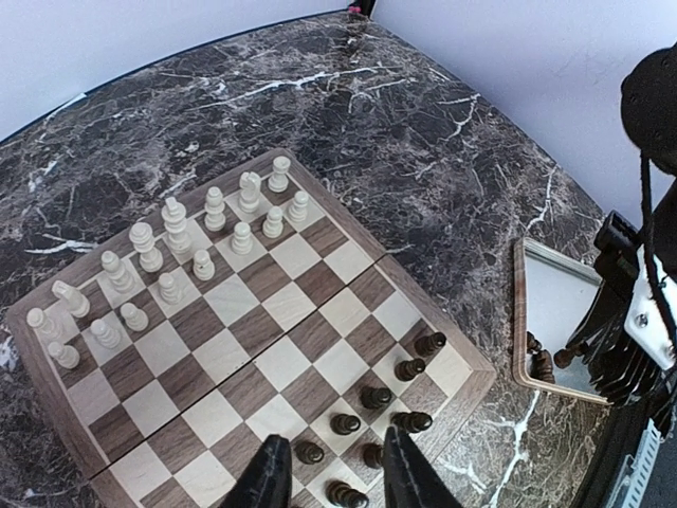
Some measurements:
Nearer to the end effector: the dark pawn at (x=426, y=346) or the board at (x=269, y=348)? Answer: board
